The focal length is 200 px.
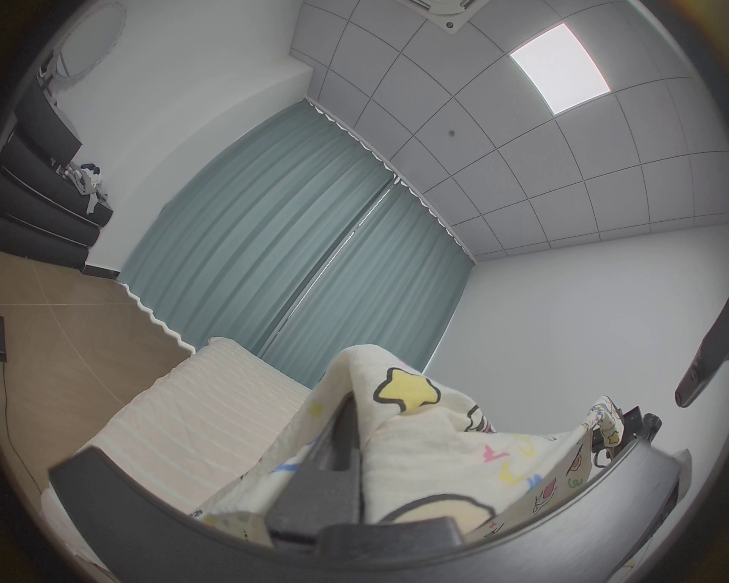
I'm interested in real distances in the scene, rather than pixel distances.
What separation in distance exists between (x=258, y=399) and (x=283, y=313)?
0.989m

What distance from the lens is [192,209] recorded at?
1385 millimetres

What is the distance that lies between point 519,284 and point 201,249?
3306 mm

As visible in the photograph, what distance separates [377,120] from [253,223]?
171.5 cm

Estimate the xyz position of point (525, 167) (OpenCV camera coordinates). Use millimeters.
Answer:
(1473, -1134, 1282)

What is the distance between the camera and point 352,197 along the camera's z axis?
2019 millimetres

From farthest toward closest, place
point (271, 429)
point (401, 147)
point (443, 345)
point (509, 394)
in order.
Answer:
point (443, 345)
point (401, 147)
point (509, 394)
point (271, 429)

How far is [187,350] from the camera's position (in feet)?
4.393

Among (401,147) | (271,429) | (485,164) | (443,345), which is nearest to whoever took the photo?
(271,429)

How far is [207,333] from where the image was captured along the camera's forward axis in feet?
4.752

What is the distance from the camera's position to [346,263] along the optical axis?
1.974 metres

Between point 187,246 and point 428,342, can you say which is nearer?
point 187,246

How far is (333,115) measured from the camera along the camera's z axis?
6.268 feet

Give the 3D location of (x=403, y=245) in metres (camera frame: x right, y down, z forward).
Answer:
(0.473, -0.545, 2.267)

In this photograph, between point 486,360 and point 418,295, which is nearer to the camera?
point 486,360

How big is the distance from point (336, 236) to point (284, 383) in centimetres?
141.2

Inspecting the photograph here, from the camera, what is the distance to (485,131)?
125.8 centimetres

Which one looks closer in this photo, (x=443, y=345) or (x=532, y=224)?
(x=532, y=224)

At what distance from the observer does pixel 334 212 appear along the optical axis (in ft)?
6.346

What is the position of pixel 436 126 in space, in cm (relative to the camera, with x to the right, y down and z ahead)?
(69.9, -159.8, 148.5)

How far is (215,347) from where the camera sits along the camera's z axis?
0.987 m

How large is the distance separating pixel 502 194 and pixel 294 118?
2480mm

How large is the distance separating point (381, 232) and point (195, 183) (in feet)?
6.563
